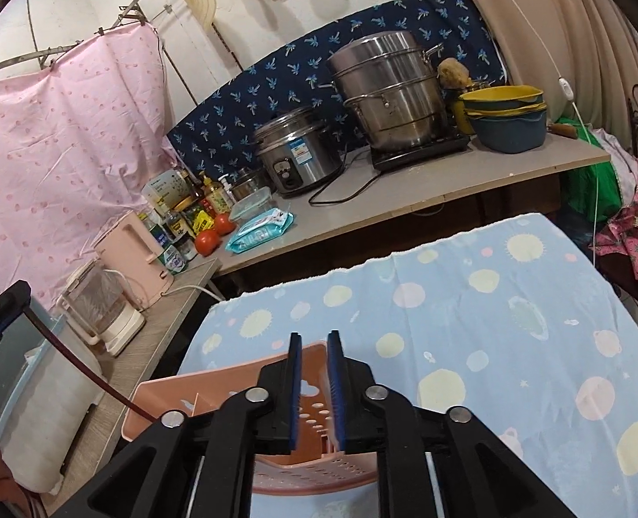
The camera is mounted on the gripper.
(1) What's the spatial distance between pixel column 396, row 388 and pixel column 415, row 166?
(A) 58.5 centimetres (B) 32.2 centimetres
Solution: A
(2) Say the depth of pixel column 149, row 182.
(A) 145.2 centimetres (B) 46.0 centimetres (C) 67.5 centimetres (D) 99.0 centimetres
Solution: D
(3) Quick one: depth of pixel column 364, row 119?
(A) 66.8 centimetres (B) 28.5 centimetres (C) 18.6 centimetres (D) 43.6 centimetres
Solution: A
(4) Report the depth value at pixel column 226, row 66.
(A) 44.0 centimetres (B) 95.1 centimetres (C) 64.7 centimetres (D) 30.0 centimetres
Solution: B
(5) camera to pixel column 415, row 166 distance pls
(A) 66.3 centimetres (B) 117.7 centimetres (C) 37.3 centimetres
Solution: A
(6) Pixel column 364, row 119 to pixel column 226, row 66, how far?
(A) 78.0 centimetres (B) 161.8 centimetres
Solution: A
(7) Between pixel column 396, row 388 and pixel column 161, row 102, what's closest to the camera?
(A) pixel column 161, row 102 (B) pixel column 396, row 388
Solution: B
